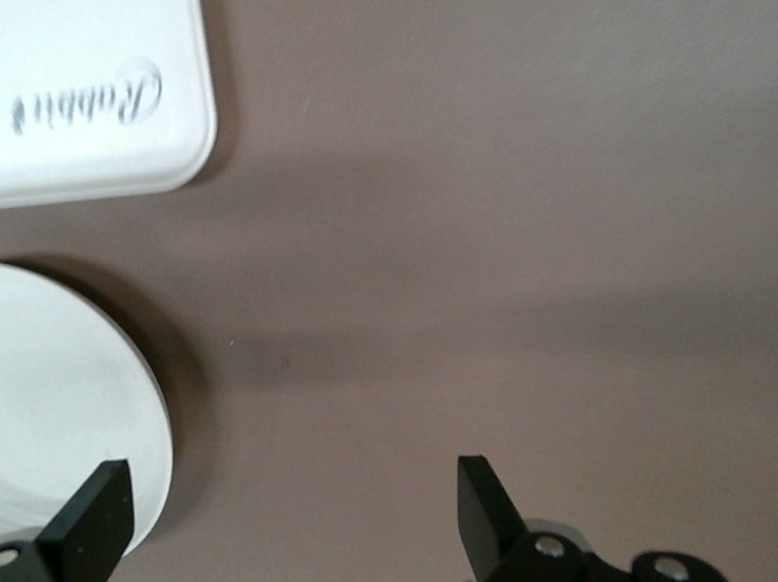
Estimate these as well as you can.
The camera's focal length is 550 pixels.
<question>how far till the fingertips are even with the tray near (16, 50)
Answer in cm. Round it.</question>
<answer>14 cm</answer>
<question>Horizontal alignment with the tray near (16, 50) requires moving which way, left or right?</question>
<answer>Left</answer>
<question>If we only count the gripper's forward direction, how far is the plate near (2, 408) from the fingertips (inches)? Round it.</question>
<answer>7 in</answer>
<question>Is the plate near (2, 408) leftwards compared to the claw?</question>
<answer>Yes</answer>
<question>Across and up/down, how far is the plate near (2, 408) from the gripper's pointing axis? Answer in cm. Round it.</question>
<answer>19 cm to the left, 5 cm down</answer>
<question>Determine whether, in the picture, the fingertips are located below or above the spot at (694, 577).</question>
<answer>Above</answer>
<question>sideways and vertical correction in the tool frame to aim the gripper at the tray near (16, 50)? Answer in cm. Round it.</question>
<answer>15 cm to the left, 16 cm up</answer>
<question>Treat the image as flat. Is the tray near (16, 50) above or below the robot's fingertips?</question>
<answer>Above</answer>
